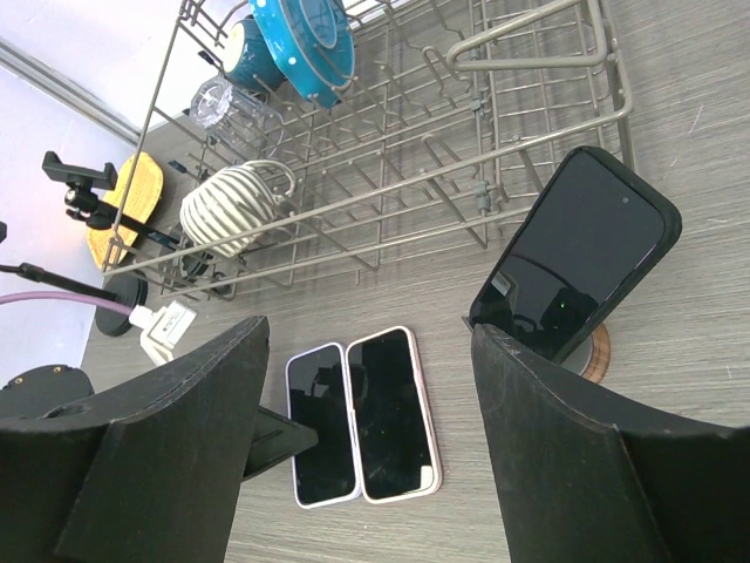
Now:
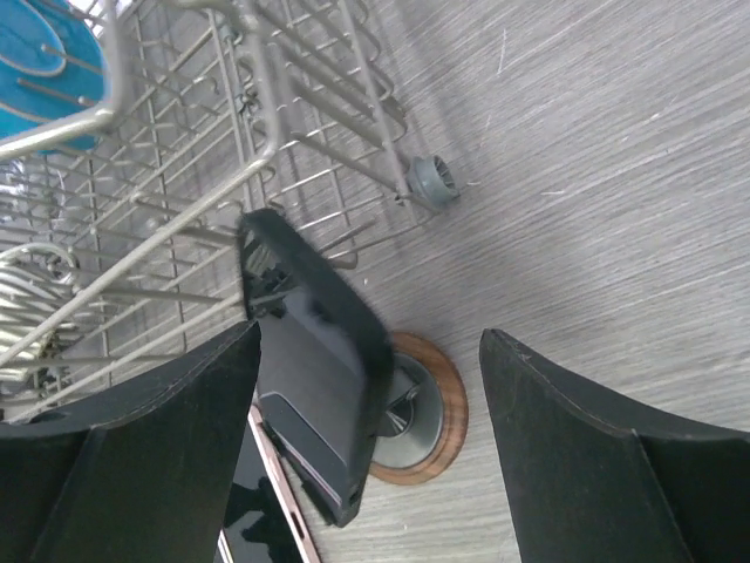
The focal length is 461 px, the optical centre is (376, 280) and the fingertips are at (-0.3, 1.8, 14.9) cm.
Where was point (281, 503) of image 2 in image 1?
[418, 390]
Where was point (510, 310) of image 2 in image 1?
[662, 294]
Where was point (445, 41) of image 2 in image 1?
[650, 102]
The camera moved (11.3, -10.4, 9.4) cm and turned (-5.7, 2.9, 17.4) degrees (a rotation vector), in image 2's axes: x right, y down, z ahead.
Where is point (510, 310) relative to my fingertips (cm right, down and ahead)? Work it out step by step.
Same point in image 1: (662, 294)
Lens distortion: small
Without the rotation = (662, 294) rotated by (5.7, -2.9, -17.4) degrees = (618, 168)
Disparity in y = 168 − 310 = -142 px
Pixels from centre = 168 − 280 = -112 px
Depth = (focal length × move down − pixels from centre × move ahead) ÷ disparity = (461 × (-10.4) − (-112) × 9.4) ÷ (-142) = (-4794.4 − (-1052.8)) ÷ (-142) = -3741.6 ÷ (-142) = 26.3 cm
Right of the camera = (x − centre x) × depth ÷ focal length = (510 − 376) × 26.3 ÷ 461 = 7.6 cm
Down from the camera = (y − centre y) × depth ÷ focal length = (310 − 280) × 26.3 ÷ 461 = 1.7 cm
From the fingertips = (right, down, depth) − fingertips = (7.6, 1.7, 26.3) − (-0.3, 1.8, 14.9) = (7.9, -0.1, 11.4) cm
Between the fingers? no
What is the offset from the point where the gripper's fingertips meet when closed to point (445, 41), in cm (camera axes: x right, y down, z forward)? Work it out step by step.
Same point in image 1: (650, 102)
Lens distortion: small
Without the rotation = (650, 102) rotated by (5.7, -2.9, -17.4) degrees = (559, -21)
Disparity in x = 559 − 445 = 114 px
Pixels from centre = 559 − 376 = 183 px
Depth = (focal length × move right − pixels from centre × move ahead) ÷ disparity = (461 × 11.3 − 183 × 9.4) ÷ 114 = (5209.3 − 1720.2) ÷ 114 = 3489.1 ÷ 114 = 30.6 cm
Right of the camera ≈ 4.6 cm
Down from the camera ≈ -16.1 cm
From the fingertips = (right, down, depth) − fingertips = (4.6, -16.1, 30.6) − (-0.3, 1.8, 14.9) = (4.9, -17.9, 15.7) cm
Between the fingers? no
